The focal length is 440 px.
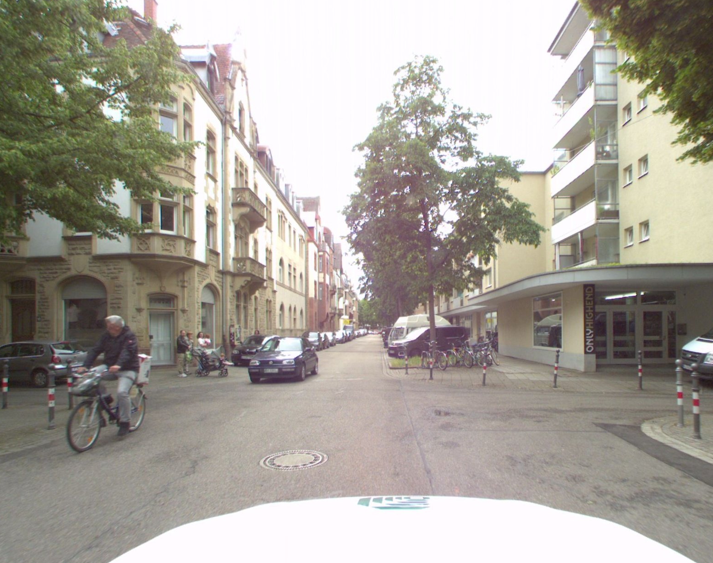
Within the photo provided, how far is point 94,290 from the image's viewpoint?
18897 millimetres

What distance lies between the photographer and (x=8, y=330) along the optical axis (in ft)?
64.0

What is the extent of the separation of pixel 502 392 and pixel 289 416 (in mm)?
5493

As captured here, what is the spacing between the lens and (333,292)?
241 ft

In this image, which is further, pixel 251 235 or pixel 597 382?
pixel 251 235

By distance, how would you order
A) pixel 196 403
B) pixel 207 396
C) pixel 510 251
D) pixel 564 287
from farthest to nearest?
pixel 510 251 > pixel 564 287 > pixel 207 396 > pixel 196 403

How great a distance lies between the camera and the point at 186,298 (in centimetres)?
1960

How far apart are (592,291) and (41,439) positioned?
1841 cm

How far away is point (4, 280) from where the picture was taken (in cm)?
1961

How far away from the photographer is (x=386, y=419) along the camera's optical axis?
275 inches

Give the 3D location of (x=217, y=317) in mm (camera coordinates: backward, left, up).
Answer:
(-22807, 6868, -1879)

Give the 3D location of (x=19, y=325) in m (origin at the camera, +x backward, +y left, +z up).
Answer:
(-20.06, 14.35, -1.95)

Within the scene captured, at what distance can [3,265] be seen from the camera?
1914 cm

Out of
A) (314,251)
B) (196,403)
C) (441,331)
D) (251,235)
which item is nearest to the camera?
(196,403)

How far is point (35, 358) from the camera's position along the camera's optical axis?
47.9 feet

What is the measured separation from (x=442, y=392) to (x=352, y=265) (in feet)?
113

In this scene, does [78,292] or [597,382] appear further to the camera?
[78,292]

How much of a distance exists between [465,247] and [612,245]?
7.52 metres

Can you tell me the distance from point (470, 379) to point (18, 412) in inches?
423

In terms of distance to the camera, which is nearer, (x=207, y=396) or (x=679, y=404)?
(x=679, y=404)

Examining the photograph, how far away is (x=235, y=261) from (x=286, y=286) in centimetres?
1454

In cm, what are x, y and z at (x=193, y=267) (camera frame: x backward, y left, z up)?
(-1993, 698, 52)

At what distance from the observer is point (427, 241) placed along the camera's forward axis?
21.0m
